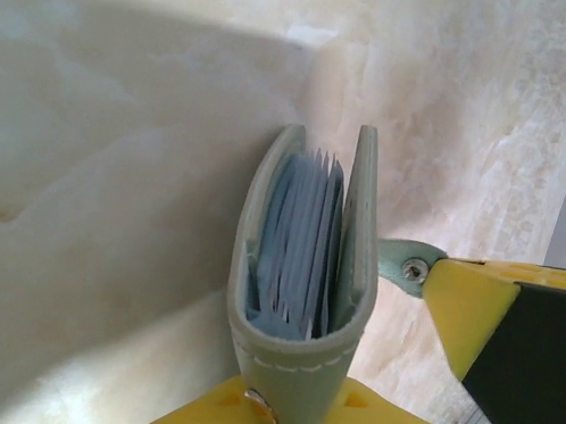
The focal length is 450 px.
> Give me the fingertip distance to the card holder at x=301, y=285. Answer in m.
0.028 m
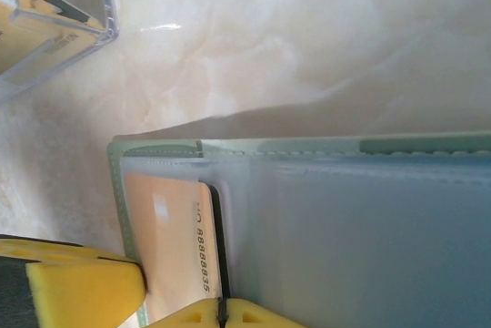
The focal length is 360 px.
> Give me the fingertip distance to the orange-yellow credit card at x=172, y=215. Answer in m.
0.035 m
